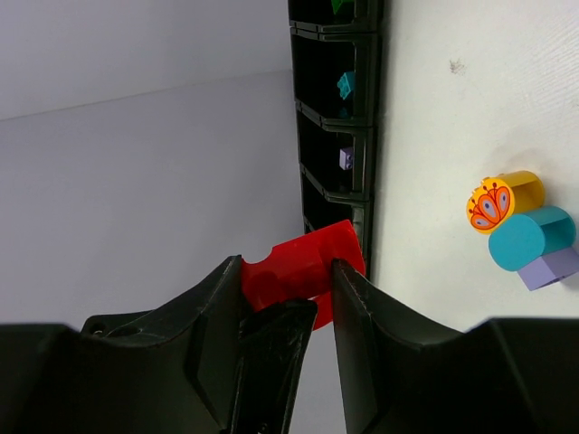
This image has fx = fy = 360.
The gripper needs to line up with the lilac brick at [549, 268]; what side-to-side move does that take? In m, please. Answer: From here, 0.201 meters to the right.
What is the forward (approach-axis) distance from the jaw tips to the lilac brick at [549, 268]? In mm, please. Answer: Around 66 millimeters to go.
